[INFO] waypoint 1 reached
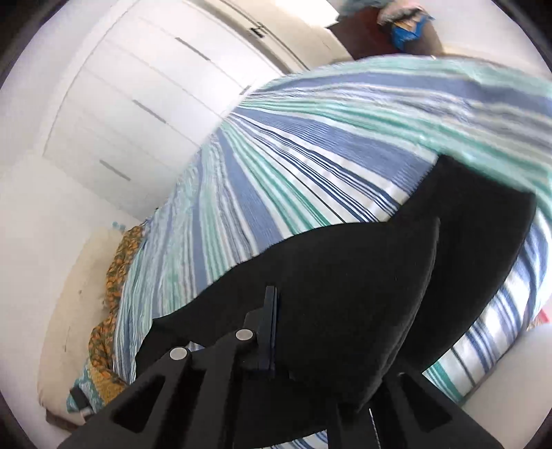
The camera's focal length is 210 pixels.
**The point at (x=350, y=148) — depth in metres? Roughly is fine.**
0.29 m.

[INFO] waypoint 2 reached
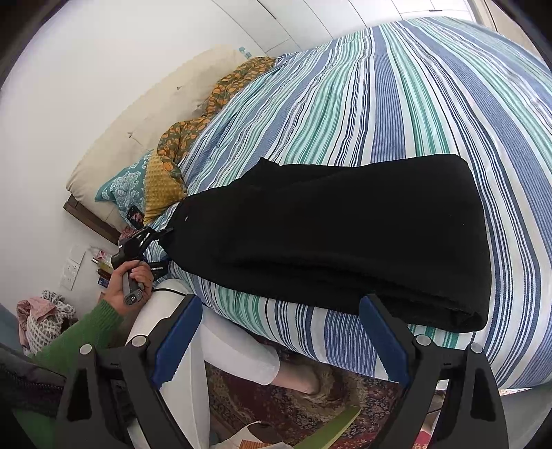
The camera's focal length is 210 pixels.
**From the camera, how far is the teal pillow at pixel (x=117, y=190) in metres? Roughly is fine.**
0.72 m.

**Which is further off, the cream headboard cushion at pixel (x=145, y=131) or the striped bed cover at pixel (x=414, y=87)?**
The cream headboard cushion.

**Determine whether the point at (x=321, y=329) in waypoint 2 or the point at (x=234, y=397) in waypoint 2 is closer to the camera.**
The point at (x=321, y=329) in waypoint 2.

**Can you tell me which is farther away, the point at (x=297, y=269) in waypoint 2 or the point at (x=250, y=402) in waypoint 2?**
The point at (x=250, y=402) in waypoint 2.

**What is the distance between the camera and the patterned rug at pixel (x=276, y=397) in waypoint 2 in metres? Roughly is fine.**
0.57 m.

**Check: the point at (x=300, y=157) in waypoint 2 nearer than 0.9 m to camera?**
Yes.

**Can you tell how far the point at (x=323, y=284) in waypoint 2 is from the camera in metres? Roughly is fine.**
0.17 m.

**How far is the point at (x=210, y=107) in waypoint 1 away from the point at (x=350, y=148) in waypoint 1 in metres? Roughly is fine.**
2.15 m.

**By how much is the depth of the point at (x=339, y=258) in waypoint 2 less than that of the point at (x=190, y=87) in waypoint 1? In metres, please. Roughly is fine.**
1.46 m.

